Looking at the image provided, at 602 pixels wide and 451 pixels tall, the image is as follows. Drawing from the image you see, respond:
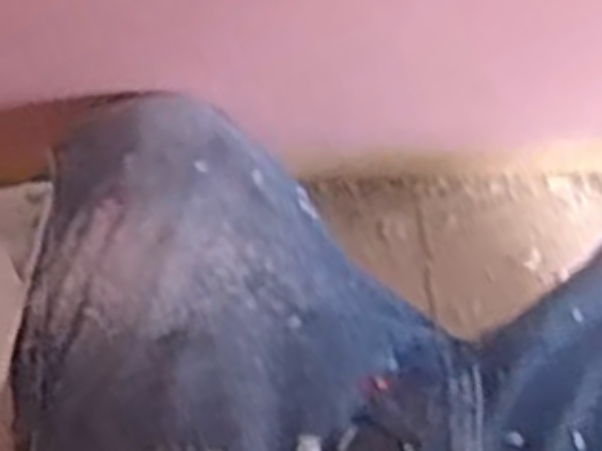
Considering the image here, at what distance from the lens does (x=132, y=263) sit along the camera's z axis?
2.267ft

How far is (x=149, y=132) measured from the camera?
2.505 feet

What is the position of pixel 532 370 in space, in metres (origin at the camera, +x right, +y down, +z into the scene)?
(0.125, 0.078, 0.719)

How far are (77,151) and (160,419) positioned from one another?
20.2 cm

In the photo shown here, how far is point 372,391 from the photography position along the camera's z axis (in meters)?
0.683

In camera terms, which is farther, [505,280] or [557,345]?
[505,280]

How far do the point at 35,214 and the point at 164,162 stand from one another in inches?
13.13

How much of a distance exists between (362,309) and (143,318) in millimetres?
125

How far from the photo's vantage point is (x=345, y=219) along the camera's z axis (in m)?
1.008

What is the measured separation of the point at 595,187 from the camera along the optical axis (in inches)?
41.08

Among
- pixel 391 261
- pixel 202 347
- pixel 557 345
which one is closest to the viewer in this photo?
pixel 202 347

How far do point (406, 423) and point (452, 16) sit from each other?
245mm

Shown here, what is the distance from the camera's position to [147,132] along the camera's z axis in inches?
30.11

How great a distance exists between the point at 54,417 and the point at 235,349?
3.94 inches

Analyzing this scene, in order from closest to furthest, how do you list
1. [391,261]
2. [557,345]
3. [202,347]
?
[202,347]
[557,345]
[391,261]

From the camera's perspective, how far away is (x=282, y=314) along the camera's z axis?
2.250ft

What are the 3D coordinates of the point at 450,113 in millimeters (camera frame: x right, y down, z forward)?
(103, -78, 901)

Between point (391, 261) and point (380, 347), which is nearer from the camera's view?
point (380, 347)

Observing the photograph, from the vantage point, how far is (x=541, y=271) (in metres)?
1.014

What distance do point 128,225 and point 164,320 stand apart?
0.069 meters

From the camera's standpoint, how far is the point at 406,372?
0.699 m

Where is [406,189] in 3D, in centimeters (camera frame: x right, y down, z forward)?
(8.2, -2.9, 101.5)

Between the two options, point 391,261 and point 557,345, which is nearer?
point 557,345
